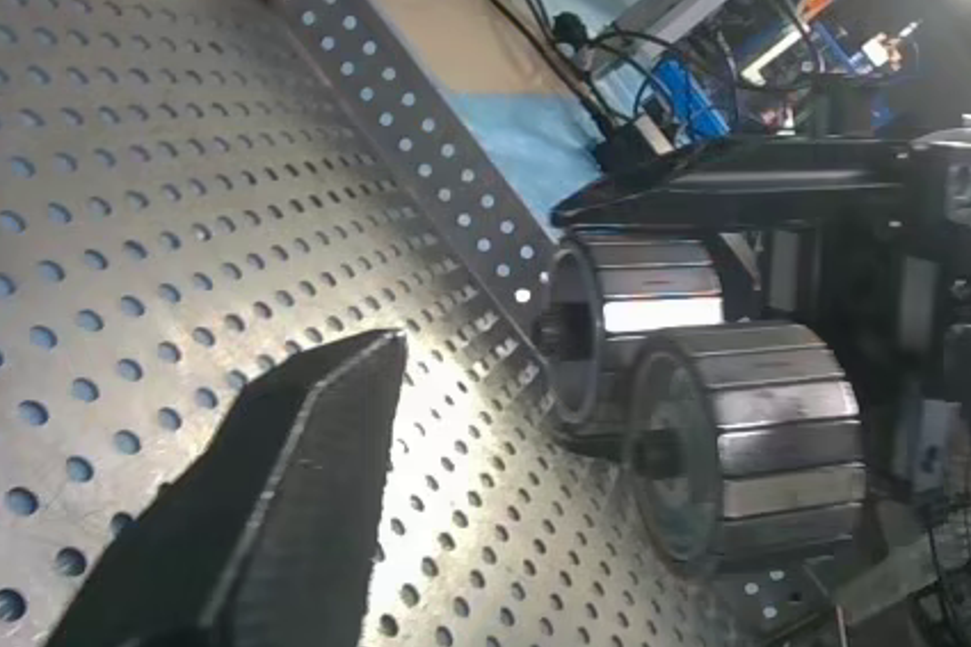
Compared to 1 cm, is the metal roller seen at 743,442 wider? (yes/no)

yes

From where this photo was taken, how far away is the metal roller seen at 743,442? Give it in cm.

11.6

